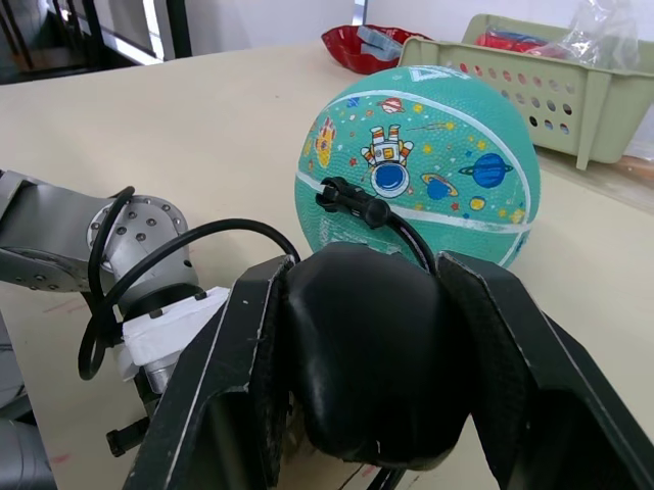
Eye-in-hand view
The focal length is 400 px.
Looking at this photo, would you say the black T-handle seen at (369, 346) is nearer to the camera than the ball seen at (424, 168)? yes
Looking at this photo, would you say the surface at (359, 419) is nearer to the camera than the surface at (368, 58)? yes
Looking at this photo, would you say the surface at (25, 352) is nearer to the camera than the surface at (486, 16)? yes
